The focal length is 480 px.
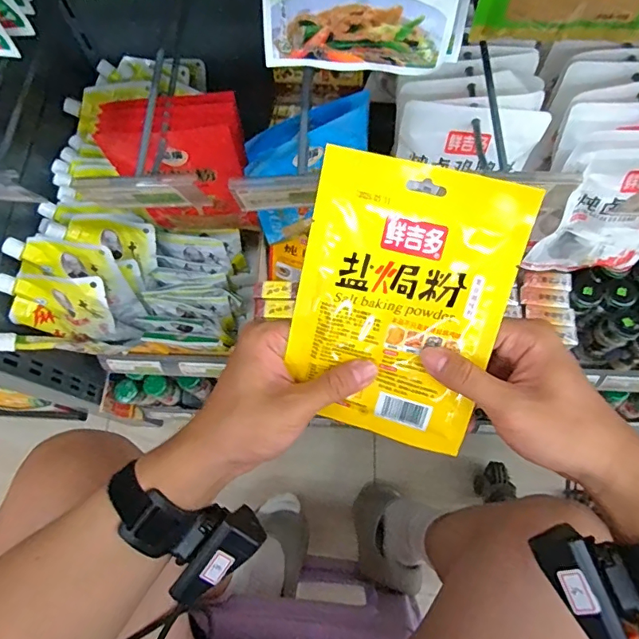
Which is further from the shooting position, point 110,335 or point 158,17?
point 158,17

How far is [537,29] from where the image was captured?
1.040 feet

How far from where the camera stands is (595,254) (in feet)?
1.59

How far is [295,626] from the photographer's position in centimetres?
56.1

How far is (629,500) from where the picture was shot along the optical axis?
0.26 metres

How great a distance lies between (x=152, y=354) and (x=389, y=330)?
504 millimetres

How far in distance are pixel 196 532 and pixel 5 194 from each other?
0.33 m

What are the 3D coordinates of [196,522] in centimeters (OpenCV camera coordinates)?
(-8.3, 13.7, 32.4)

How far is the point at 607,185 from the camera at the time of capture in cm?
42.1

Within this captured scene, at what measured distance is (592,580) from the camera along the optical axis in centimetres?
27.2

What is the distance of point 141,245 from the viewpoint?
1.959 ft

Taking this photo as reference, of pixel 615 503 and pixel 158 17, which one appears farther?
pixel 158 17

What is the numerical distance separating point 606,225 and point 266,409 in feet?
1.20

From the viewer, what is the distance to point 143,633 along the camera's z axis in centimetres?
37.7

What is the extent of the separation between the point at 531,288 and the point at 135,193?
0.47 meters

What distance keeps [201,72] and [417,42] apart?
0.53 m

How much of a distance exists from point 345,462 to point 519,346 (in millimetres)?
810

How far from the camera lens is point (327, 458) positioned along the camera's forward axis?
1.05 meters

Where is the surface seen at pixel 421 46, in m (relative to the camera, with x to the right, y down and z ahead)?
(0.062, -0.165, 0.290)

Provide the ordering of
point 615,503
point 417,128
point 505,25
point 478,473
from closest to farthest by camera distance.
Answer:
point 615,503 → point 505,25 → point 417,128 → point 478,473

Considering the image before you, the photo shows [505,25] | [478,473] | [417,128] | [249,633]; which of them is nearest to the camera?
[505,25]

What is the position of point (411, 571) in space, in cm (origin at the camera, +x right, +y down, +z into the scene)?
(15.1, 41.3, 78.3)

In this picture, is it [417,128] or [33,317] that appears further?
[33,317]
